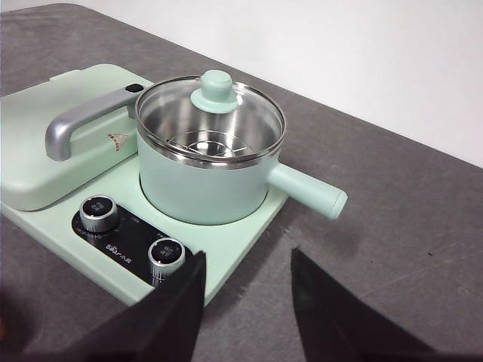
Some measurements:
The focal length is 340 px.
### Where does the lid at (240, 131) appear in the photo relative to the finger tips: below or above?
Above.

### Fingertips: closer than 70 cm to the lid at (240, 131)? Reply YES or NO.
YES.

